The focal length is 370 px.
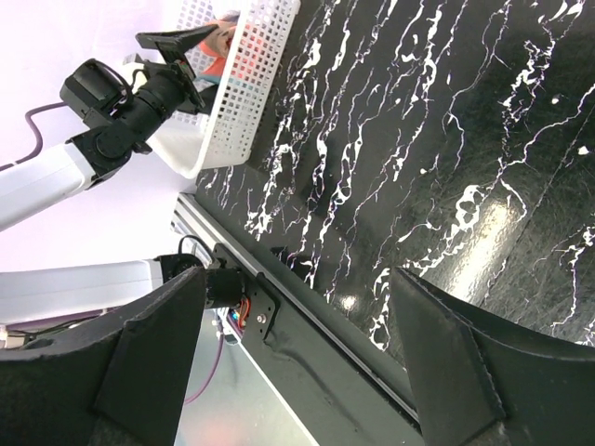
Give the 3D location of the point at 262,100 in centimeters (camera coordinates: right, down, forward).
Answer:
(-6.2, -20.1, 58.0)

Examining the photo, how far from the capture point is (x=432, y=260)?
0.368 metres

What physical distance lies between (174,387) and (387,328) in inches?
12.83

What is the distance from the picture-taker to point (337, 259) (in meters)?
0.463

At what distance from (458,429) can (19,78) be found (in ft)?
2.403

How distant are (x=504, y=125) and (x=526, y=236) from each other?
0.333 ft

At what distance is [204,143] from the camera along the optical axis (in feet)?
1.753

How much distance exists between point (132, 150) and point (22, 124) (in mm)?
243

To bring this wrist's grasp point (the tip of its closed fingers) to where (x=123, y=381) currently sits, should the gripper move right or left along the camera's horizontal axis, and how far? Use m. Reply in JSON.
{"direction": "left", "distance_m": 0.038}

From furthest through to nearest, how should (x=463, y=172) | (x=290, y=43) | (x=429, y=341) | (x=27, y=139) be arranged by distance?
(x=27, y=139) → (x=290, y=43) → (x=463, y=172) → (x=429, y=341)

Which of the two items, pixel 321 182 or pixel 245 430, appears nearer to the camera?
pixel 321 182

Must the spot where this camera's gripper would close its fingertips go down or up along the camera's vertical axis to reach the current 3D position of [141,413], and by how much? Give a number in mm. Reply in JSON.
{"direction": "down", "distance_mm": 27}

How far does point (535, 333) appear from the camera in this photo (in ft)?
0.266

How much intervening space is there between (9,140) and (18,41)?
15.5cm

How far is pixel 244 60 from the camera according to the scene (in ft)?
1.725

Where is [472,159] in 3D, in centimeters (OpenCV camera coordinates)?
(16.4, -6.5, 34.5)

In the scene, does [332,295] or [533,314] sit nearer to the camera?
[533,314]

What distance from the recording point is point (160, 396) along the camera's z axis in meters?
0.101

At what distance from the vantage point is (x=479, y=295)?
33.3 centimetres

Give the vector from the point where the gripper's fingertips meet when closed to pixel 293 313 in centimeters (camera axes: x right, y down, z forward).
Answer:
(-0.9, 10.2, 36.2)

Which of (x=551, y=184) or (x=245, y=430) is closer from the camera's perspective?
(x=551, y=184)

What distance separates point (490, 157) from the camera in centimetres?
33.3

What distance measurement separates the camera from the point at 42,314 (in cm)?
40.0

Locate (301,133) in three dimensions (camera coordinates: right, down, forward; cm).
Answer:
(0.1, -13.5, 52.6)

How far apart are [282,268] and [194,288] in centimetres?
41.3

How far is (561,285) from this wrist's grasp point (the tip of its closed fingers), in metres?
0.253

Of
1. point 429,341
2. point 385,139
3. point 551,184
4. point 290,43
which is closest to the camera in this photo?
point 429,341
